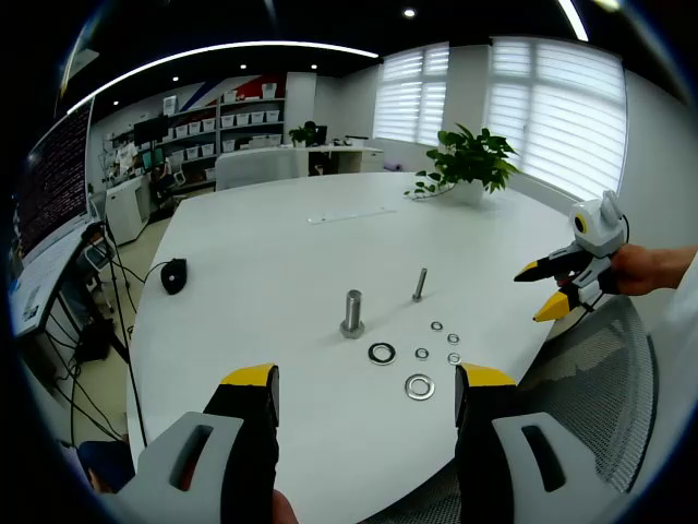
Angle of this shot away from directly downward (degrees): 58
